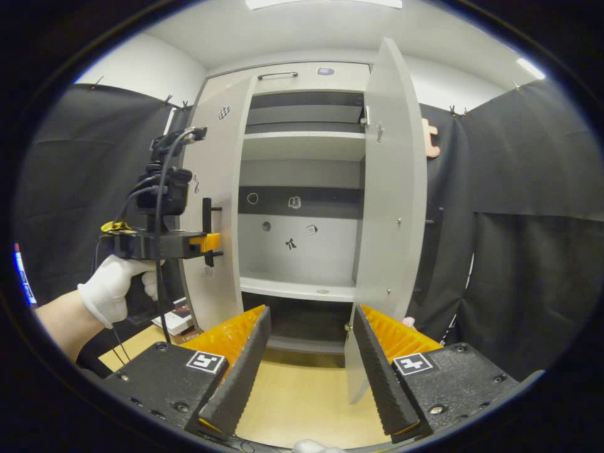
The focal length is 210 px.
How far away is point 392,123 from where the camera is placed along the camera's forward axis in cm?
23.1

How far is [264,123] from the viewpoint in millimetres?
723

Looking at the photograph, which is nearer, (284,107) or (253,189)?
(284,107)

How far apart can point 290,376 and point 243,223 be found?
701 millimetres

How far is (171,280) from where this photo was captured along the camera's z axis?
99.4 cm

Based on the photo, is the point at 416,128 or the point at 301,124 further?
the point at 301,124

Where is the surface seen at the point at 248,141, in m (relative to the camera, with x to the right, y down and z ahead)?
(-0.146, -0.256, 0.482)

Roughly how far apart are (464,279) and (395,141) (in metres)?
1.176

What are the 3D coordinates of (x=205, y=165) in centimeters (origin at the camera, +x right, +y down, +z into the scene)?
(-21.9, -15.7, 40.0)

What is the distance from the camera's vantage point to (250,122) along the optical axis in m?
0.695

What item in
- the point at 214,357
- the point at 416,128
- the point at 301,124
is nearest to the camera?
the point at 214,357

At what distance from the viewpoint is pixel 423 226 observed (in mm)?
181

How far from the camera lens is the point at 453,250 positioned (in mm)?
903

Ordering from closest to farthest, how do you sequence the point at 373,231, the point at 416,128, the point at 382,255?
the point at 416,128 < the point at 382,255 < the point at 373,231

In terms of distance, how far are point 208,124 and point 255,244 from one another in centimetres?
57.8

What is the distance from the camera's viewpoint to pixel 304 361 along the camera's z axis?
22.72 inches

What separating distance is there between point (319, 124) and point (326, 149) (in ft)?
0.816

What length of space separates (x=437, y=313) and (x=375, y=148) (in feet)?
3.947

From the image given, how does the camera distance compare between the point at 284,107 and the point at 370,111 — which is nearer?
the point at 370,111

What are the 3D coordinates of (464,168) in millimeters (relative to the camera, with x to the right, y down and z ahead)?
(953, -404, 862)

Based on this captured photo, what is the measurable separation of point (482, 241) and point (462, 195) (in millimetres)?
319

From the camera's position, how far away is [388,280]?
9.64 inches

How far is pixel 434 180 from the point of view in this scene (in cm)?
90.9
